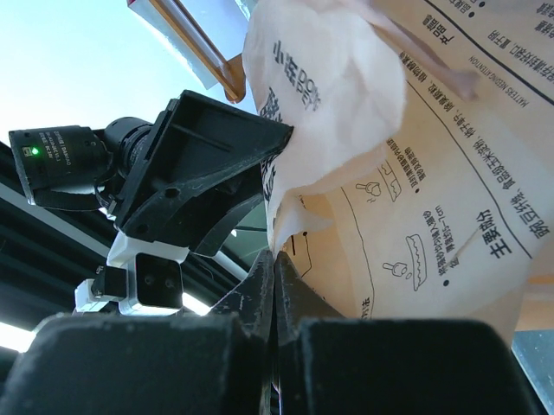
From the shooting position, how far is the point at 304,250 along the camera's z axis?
163 mm

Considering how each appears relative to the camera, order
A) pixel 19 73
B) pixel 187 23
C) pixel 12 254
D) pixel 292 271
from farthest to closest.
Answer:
pixel 12 254 > pixel 19 73 > pixel 187 23 > pixel 292 271

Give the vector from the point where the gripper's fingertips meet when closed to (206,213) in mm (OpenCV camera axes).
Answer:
(-54, -18, 107)

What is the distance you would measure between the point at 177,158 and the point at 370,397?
0.207 m

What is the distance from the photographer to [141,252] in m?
0.248

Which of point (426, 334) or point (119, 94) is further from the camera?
point (119, 94)

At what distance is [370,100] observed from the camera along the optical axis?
15.8 cm

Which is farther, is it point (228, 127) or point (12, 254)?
point (12, 254)

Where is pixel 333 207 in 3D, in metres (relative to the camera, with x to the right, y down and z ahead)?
(0.029, -0.002, 0.187)

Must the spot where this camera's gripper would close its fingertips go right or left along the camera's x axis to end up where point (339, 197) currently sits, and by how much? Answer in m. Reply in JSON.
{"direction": "right", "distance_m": 0.035}

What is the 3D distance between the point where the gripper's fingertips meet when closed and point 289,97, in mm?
86

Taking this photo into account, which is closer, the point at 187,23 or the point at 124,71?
the point at 187,23

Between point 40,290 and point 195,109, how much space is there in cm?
211.4

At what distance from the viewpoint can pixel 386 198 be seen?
17.9cm

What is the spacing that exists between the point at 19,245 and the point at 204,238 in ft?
6.811

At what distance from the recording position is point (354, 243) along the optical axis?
17.3 cm

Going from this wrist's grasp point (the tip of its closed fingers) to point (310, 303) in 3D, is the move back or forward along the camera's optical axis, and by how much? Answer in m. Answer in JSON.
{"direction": "back", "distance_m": 0.064}

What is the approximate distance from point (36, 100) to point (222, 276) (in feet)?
7.564

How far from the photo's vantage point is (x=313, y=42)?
0.556 ft

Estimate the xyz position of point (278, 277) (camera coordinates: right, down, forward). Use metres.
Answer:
(-0.001, 0.022, 0.110)

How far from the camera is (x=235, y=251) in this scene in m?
3.173

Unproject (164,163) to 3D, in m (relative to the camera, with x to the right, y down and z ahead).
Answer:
(-0.074, -0.030, 0.215)

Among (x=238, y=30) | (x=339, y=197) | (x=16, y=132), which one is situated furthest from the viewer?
(x=238, y=30)

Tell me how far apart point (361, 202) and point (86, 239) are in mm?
2193

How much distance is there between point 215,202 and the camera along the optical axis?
254mm

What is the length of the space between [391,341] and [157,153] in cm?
20.5

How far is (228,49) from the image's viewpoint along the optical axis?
2.298 feet
